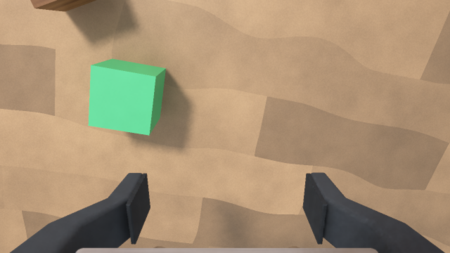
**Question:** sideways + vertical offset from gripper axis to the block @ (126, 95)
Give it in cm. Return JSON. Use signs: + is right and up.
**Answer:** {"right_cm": -5.6, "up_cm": 3.4}

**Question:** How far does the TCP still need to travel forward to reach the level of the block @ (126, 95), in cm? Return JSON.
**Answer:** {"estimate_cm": 4.3}

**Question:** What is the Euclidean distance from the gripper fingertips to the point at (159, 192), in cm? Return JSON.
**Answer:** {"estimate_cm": 10.5}

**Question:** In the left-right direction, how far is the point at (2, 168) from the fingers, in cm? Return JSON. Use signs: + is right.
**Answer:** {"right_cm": -16.2}

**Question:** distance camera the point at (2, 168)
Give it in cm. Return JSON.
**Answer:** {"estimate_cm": 21.3}

